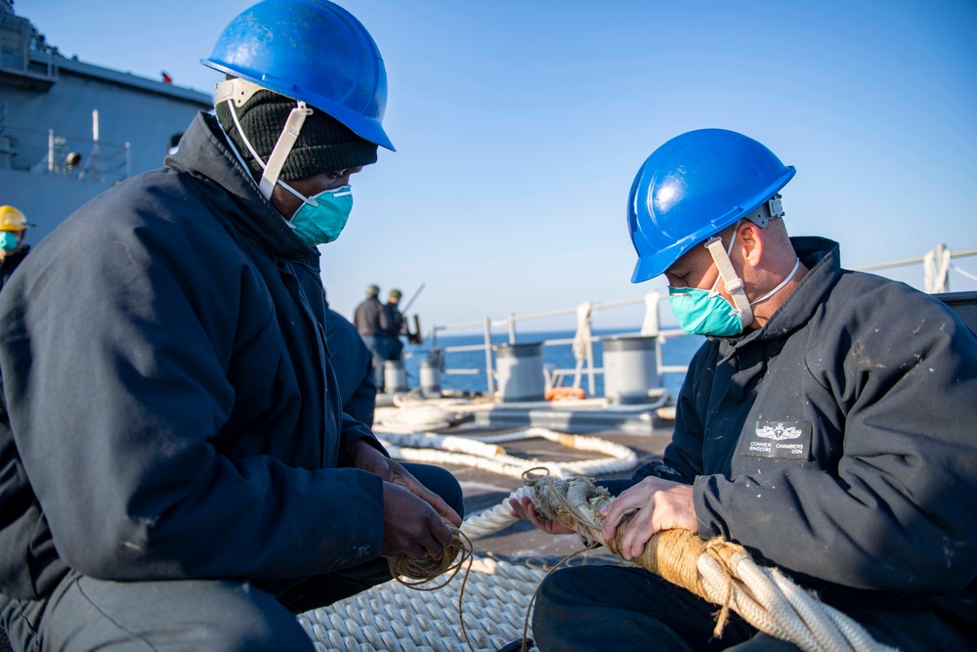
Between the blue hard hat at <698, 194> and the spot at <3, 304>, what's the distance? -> About 3.4 feet
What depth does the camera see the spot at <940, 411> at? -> About 4.1 feet
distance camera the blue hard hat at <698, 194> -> About 5.0 feet
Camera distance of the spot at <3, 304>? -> About 4.0 feet
